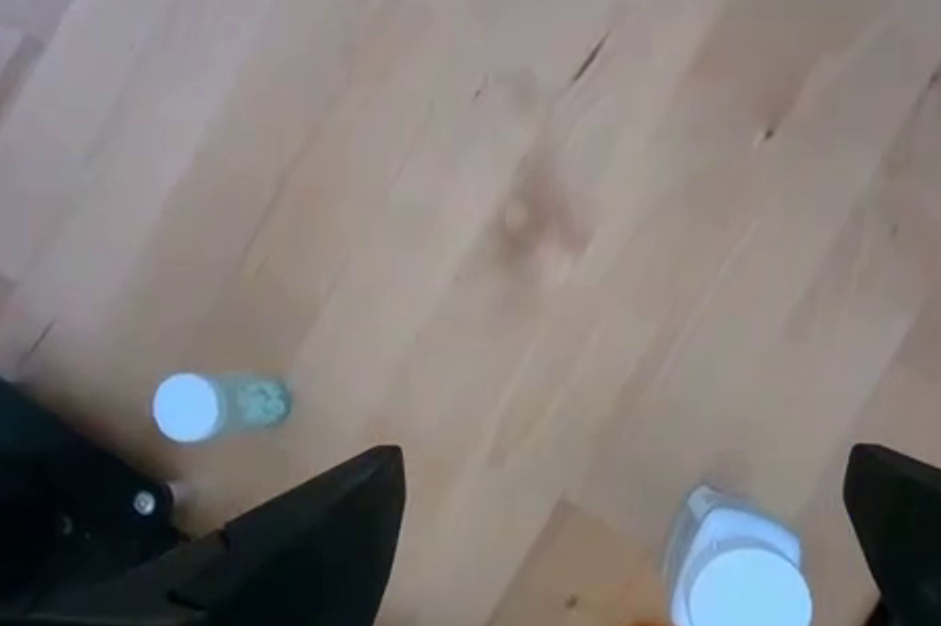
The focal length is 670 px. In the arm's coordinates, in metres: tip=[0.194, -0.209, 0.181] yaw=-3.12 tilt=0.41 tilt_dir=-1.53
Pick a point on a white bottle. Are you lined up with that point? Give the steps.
White bottle: at (742, 602)
Where the gripper would land: (587, 431)
Offset right in the image ≈ 0.047 m
Offset up in the image ≈ -0.052 m
Image right, in the arm's axes = (cos(yaw), sin(yaw)) = (cos(-3.12), sin(-3.12)) = (-1.000, -0.022)
Image up, in the arm's axes = (-sin(yaw), cos(yaw)) = (0.022, -1.000)
Move = offset right × image right + offset up × image up = 0.047 × (-1.000, -0.022) + (-0.052) × (0.022, -1.000) = (-0.048, 0.051) m
New position = tip + move = (0.194, -0.209) + (-0.048, 0.051) = (0.146, -0.158) m
Length of the move = √((-0.048)² + 0.051²) = 0.070 m
Lined up (within 0.02 m)? 0.070 ≥ 0.02, so no
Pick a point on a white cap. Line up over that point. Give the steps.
White cap: at (185, 407)
Where the gripper would land: (587, 431)
Offset right in the image ≈ -0.155 m
Offset up in the image ≈ 0.012 m
Image right, in the arm's axes = (cos(yaw), sin(yaw)) = (cos(-3.12), sin(-3.12)) = (-1.000, -0.022)
Image up, in the arm's axes = (-sin(yaw), cos(yaw)) = (0.022, -1.000)
Move = offset right × image right + offset up × image up = -0.155 × (-1.000, -0.022) + 0.012 × (0.022, -1.000) = (0.155, -0.009) m
New position = tip + move = (0.194, -0.209) + (0.155, -0.009) = (0.349, -0.218) m
Length of the move = √(0.155² + (-0.009)²) = 0.155 m
Lined up before the move (within 0.02 m)? 0.155 ≥ 0.02, so no
